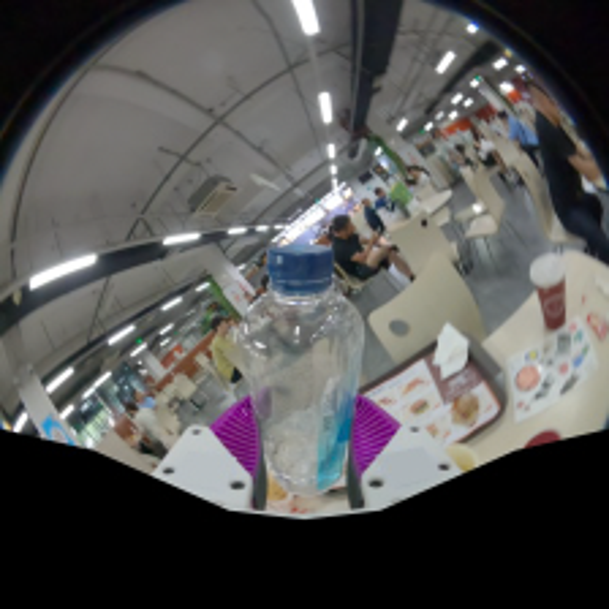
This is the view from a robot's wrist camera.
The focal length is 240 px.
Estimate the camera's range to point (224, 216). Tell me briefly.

The camera sees point (224, 216) at a depth of 5.85 m.

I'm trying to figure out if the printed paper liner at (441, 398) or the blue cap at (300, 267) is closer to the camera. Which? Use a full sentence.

Of the printed paper liner at (441, 398) and the blue cap at (300, 267), nearest the camera position is the blue cap.

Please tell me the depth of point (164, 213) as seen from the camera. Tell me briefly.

Point (164, 213) appears at a camera distance of 3.67 m.

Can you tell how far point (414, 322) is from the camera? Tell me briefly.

The photo places point (414, 322) at a depth of 0.64 m.

